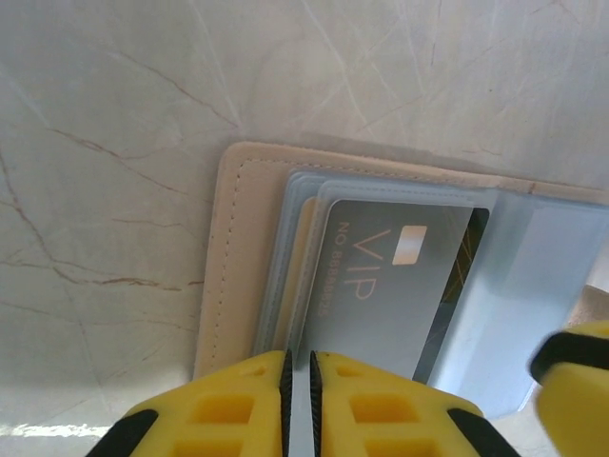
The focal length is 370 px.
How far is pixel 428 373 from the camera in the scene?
4.92 inches

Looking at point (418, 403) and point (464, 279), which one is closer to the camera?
point (418, 403)

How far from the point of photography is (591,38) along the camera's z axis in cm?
11.0

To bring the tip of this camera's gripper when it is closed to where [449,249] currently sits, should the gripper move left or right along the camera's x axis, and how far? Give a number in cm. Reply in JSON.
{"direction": "right", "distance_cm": 4.1}

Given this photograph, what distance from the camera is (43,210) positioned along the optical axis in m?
0.07

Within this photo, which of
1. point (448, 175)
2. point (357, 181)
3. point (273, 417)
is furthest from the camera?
point (448, 175)

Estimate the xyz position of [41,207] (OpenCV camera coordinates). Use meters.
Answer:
(-0.047, -0.004, 0.067)

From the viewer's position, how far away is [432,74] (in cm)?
9.2

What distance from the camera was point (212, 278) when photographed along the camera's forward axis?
3.44 inches

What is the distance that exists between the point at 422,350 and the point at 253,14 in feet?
0.34

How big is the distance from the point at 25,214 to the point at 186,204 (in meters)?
0.03

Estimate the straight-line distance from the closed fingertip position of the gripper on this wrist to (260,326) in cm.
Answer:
1.5

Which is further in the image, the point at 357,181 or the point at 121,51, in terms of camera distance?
the point at 357,181

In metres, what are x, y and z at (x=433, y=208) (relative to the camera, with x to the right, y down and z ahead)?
(0.034, -0.006, 0.095)

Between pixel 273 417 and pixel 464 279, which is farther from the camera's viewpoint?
pixel 464 279

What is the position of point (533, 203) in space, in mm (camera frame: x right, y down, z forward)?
(71, -8, 113)

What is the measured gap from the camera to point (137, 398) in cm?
9.2

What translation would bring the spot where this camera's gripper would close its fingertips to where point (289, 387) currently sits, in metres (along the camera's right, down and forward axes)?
(-0.003, -0.003, -0.017)

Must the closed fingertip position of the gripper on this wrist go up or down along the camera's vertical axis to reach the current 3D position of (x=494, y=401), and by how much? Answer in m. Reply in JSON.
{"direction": "down", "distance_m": 0.035}

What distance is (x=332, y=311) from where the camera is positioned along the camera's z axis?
94 millimetres

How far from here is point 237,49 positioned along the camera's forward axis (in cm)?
7.1

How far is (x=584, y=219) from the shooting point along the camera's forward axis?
12.6 centimetres

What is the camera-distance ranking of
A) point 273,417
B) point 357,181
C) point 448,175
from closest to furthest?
point 273,417, point 357,181, point 448,175

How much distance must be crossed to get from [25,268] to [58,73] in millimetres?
36

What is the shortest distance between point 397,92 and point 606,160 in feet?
0.34

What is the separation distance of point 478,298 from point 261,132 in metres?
0.09

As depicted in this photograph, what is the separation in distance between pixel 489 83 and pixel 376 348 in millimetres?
80
